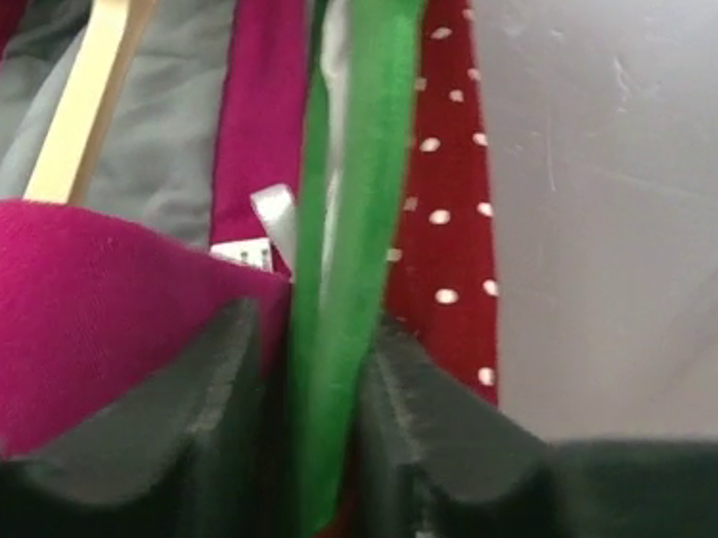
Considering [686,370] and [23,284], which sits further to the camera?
[686,370]

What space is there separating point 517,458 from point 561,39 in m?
0.266

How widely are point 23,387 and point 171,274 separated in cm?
2.8

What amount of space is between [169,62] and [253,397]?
97 millimetres

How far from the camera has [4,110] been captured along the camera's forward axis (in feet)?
0.681

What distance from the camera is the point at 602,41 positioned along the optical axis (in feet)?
1.012

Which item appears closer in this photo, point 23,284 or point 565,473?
point 565,473

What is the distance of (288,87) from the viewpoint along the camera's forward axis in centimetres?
16.8

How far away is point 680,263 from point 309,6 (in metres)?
0.243

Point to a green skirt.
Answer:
[360,129]

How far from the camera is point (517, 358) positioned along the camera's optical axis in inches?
17.95

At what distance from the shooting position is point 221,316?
130mm

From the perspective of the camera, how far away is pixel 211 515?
94 mm

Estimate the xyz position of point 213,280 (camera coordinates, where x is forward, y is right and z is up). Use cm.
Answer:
(13.2, -2.3, -0.2)

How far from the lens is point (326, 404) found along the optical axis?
120mm

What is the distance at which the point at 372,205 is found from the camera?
124mm

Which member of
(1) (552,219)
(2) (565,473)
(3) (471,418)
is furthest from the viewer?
(1) (552,219)

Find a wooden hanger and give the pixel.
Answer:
(112,35)

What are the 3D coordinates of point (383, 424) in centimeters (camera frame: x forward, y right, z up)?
(9.1, 0.3, -1.7)
